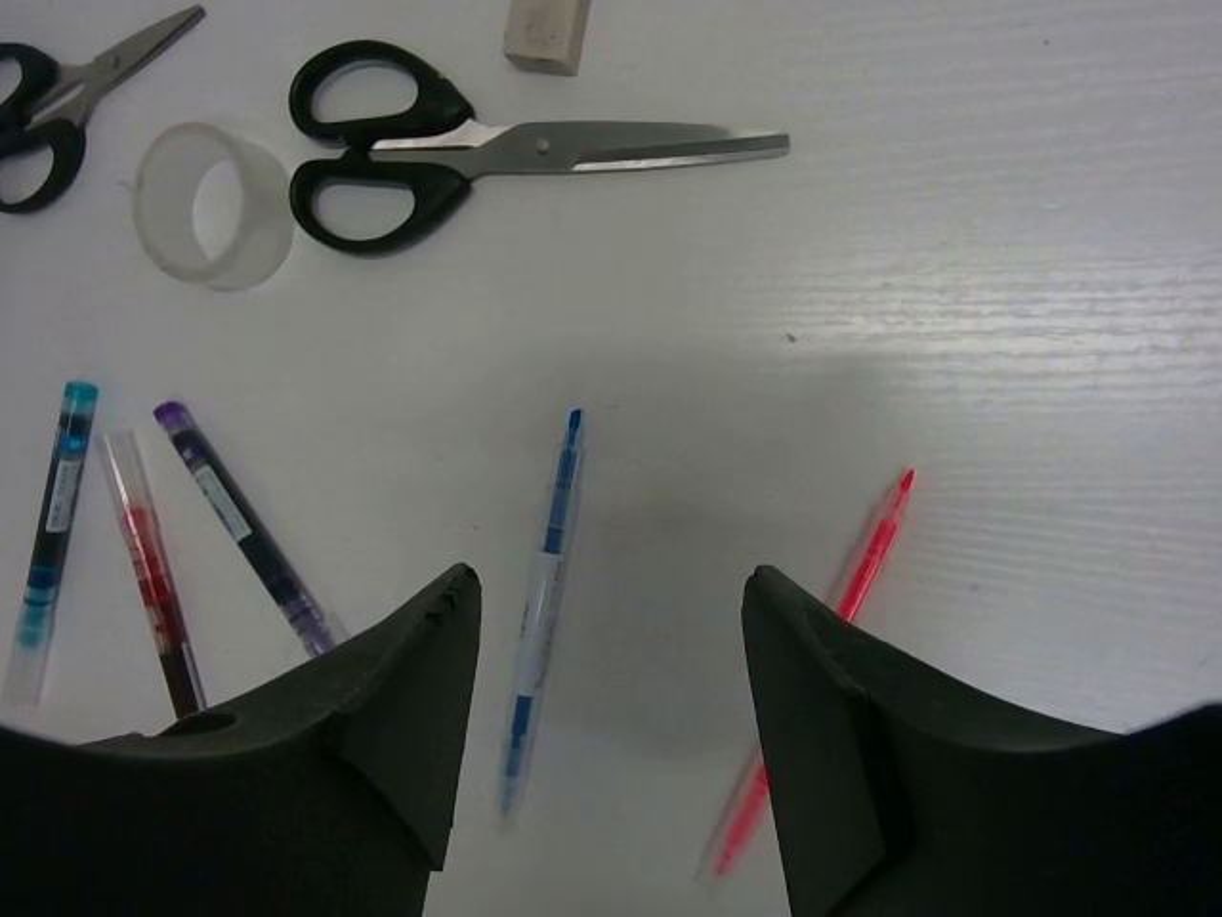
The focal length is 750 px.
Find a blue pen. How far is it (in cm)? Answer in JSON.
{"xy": [548, 562], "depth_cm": 23.6}
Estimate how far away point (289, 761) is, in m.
0.061
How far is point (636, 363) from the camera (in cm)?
22.5
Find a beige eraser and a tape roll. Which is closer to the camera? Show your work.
Beige eraser: at (545, 33), depth ≈ 21.1 cm
Tape roll: at (172, 172), depth ≈ 25.1 cm
Compare the depths: 21.1 < 25.1
Closer: beige eraser
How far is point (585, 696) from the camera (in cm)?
24.1
